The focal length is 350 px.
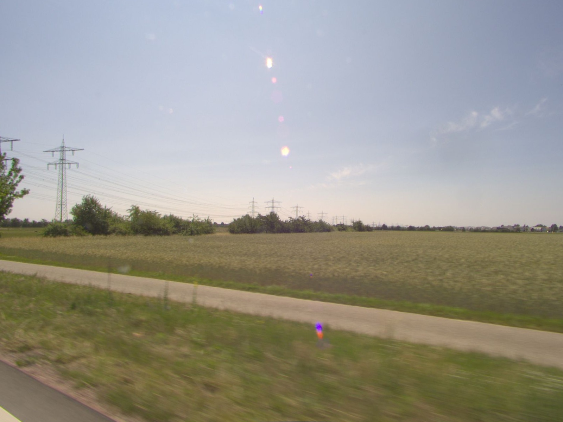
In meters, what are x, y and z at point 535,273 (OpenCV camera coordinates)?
(9.25, 2.19, 12.10)

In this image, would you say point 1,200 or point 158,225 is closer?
point 1,200

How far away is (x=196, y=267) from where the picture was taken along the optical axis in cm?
1712

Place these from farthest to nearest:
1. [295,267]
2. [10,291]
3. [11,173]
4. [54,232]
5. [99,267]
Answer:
[54,232] → [99,267] → [11,173] → [295,267] → [10,291]

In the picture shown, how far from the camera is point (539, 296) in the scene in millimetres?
9073

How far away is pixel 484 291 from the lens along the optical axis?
9912 mm

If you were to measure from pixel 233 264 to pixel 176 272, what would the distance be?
3.59 metres

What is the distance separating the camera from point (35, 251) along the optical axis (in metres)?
27.2

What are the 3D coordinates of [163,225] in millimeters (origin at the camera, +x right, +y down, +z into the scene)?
(-18890, 2212, 56269)

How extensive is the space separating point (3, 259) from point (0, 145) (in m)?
14.5

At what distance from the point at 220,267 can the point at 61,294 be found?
885cm

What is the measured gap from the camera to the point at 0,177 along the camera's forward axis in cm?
1840

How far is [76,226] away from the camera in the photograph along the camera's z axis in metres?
48.9

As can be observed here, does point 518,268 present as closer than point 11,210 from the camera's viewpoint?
Yes

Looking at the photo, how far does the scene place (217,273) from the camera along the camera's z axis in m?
16.2

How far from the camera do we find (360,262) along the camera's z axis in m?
16.7

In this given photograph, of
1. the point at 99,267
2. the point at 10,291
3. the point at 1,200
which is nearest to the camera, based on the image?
the point at 10,291

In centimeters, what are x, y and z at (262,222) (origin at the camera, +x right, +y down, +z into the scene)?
(-416, 253, 7675)

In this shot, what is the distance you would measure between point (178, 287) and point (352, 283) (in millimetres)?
7110

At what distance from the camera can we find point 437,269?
1394 cm

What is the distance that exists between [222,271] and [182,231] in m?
46.4

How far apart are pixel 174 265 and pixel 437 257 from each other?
45.5 ft

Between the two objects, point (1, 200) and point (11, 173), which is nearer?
point (1, 200)
